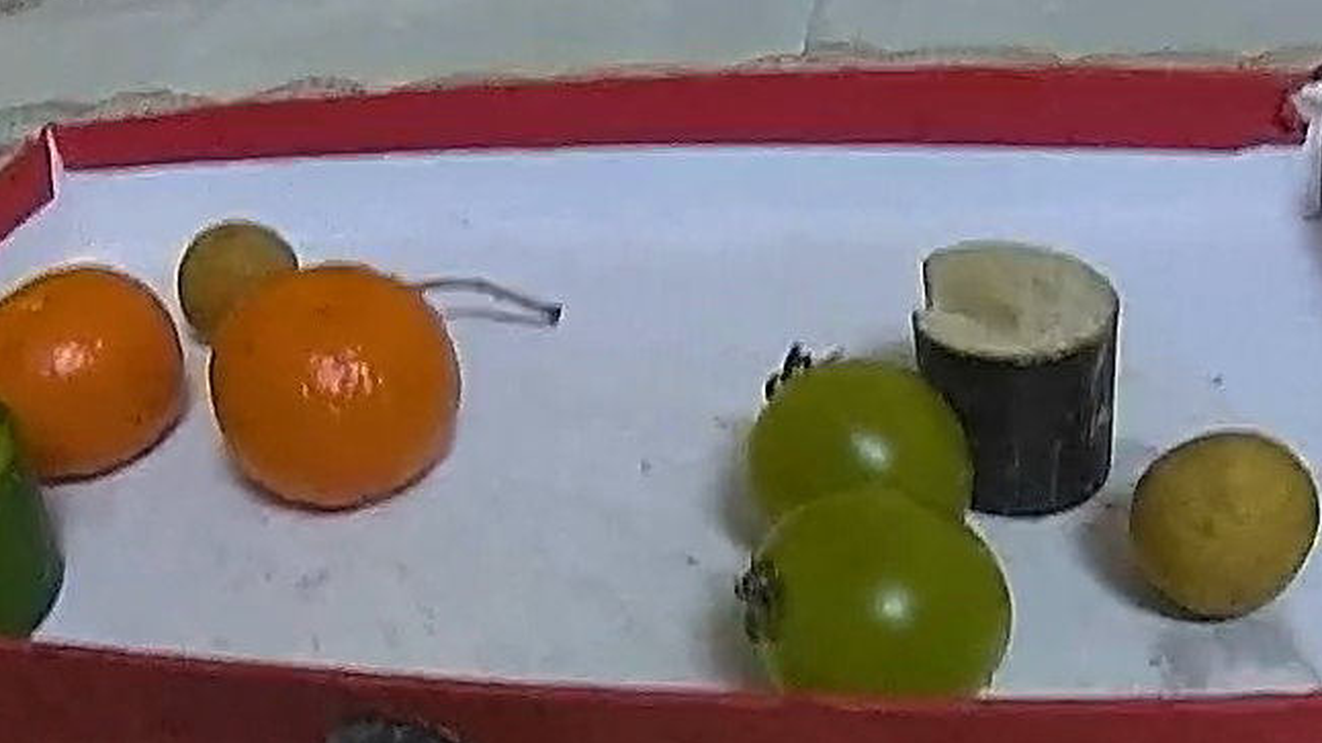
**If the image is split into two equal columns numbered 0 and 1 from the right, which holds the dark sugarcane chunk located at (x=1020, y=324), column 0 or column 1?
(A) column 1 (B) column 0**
B

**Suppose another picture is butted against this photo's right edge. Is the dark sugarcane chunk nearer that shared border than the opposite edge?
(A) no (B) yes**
B

